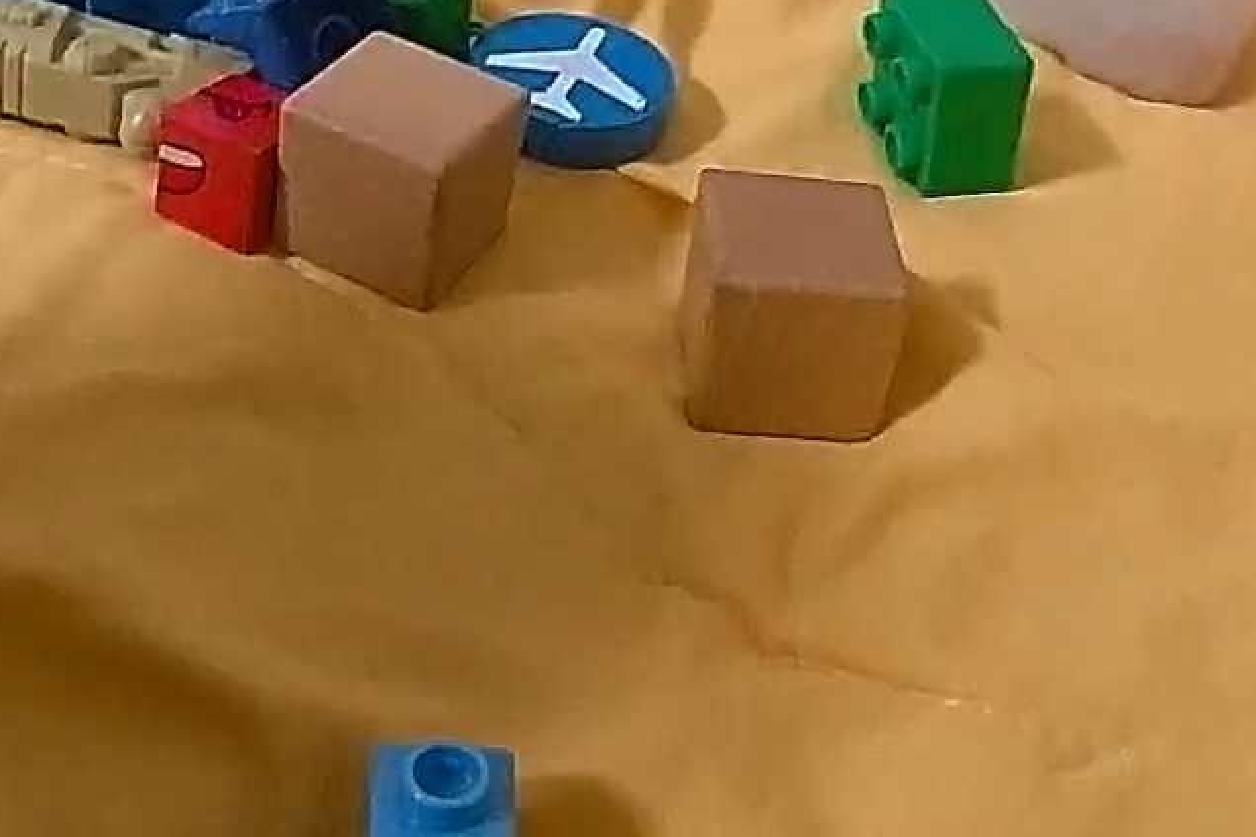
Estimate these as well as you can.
Q: If the image were mirrored left to right before planning, on which side, left or right, would the yellow cloth located at (1135, 698) appear? Format: JSON
A: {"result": "left"}
Q: Measuring x from the photo's centre, increasing to the right, is the yellow cloth located at (1135, 698)'s horizontal error positive or negative? Format: JSON
A: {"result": "positive"}
